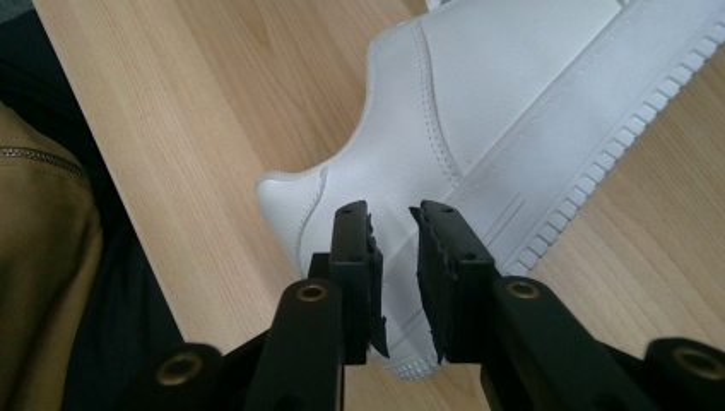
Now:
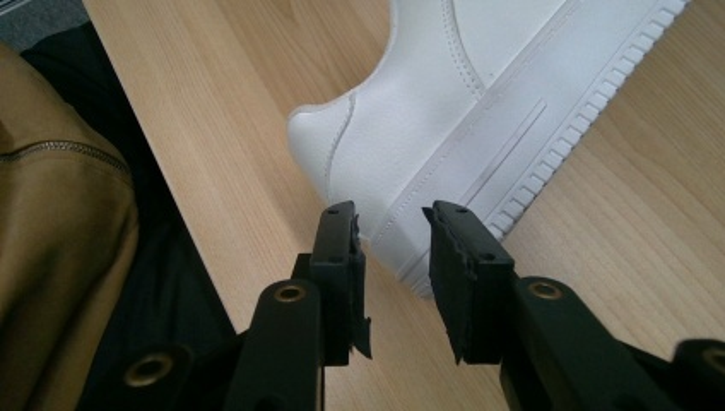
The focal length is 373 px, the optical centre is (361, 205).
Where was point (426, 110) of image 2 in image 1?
[400, 196]
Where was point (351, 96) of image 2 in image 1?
[322, 172]
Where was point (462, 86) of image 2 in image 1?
[438, 173]
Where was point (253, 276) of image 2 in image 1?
[223, 327]
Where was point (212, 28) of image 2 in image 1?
[182, 52]
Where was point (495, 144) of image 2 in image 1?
hidden
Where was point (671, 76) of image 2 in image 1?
[651, 127]
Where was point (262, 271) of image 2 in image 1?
[232, 321]
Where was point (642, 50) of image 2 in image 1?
[623, 146]
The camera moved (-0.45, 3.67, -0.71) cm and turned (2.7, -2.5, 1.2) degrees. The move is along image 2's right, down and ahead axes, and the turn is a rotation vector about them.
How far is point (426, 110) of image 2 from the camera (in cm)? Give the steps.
In image 1: (400, 196)
Lens distortion: small
Corrected for the turn = (400, 196) rotated by (-2.7, 2.5, -1.2) degrees = (417, 213)
Shift in y = 213 - 110 = 103 px
Pixels from centre = 213 - 205 = 8 px
Depth = (focal length * move down - pixels from centre * move ahead) / shift = (373 * 3.67 - 8 * (-0.71)) / 103 = (1368.91 - (-5.68)) / 103 = 1374.59 / 103 = 13.3 cm
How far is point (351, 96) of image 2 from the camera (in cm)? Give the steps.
In image 1: (322, 172)
Lens distortion: small
Corrected for the turn = (322, 172) rotated by (-2.7, 2.5, -1.2) degrees = (338, 190)
Shift in y = 190 - 96 = 94 px
Pixels from centre = 190 - 205 = -15 px
Depth = (focal length * move down - pixels from centre * move ahead) / shift = (373 * 3.67 - (-15) * (-0.71)) / 94 = (1368.91 - 10.65) / 94 = 1358.26 / 94 = 14.4 cm
